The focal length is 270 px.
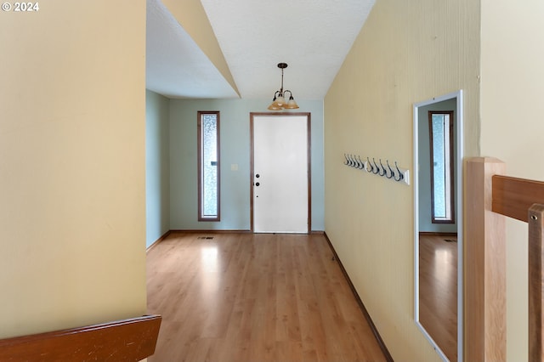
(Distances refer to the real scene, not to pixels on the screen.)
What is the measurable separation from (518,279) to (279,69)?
2.85m

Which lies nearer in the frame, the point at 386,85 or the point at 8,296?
the point at 8,296

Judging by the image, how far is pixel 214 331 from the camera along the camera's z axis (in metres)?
2.03

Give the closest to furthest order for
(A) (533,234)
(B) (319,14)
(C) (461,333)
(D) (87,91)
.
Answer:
1. (A) (533,234)
2. (D) (87,91)
3. (C) (461,333)
4. (B) (319,14)

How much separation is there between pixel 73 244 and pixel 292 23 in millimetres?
2113

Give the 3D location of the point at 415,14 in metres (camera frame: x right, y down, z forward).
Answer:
(0.69, -0.80, 1.30)

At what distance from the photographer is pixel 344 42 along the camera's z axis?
246 centimetres

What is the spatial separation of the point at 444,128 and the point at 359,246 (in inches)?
59.5

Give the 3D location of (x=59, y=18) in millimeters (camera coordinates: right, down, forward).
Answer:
(-578, -442, 731)

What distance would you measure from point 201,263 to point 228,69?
7.74 feet

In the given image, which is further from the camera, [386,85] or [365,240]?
[365,240]

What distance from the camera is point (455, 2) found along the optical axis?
982 mm

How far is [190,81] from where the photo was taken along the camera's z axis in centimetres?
322

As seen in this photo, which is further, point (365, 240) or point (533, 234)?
point (365, 240)

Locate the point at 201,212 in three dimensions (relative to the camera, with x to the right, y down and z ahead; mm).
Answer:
(-1221, 534, 4637)

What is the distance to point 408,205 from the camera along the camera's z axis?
1402 millimetres

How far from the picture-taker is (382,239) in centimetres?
177

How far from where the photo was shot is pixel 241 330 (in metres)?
2.04

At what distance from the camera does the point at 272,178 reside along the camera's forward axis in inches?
180

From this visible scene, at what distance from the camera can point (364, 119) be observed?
2180 mm

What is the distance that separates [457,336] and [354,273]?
1559 millimetres

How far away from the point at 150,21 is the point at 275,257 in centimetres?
285

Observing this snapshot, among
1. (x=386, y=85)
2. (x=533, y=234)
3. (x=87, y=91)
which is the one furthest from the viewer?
(x=386, y=85)
